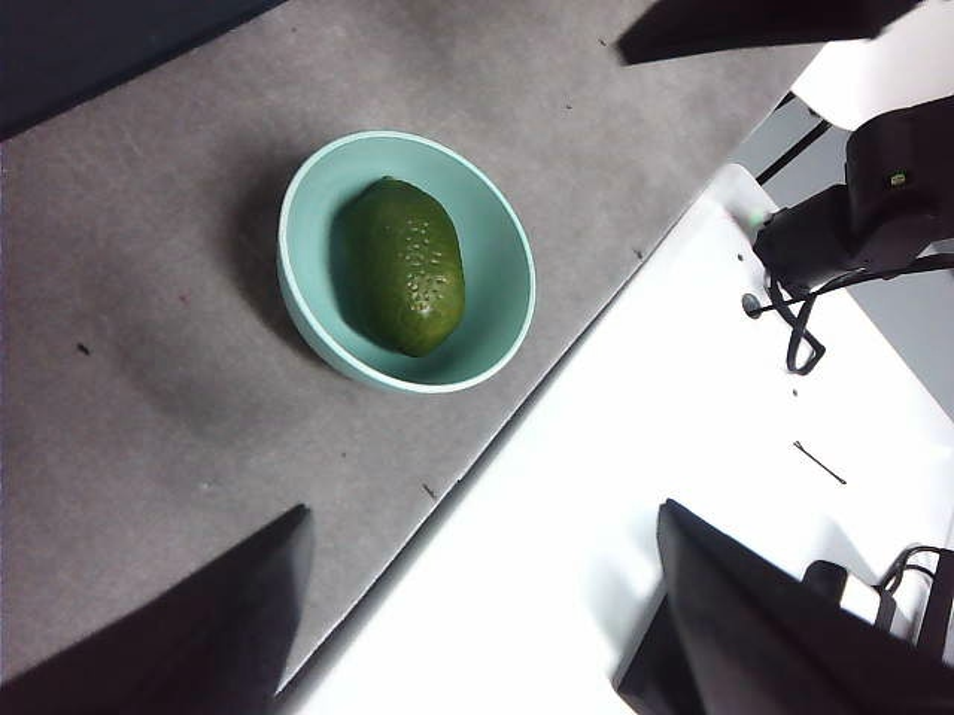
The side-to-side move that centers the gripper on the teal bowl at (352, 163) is 6.3cm to the left.
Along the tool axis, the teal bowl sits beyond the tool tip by 21.4cm.
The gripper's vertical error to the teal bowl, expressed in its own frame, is 4.6cm up.
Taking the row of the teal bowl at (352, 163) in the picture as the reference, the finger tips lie below it.
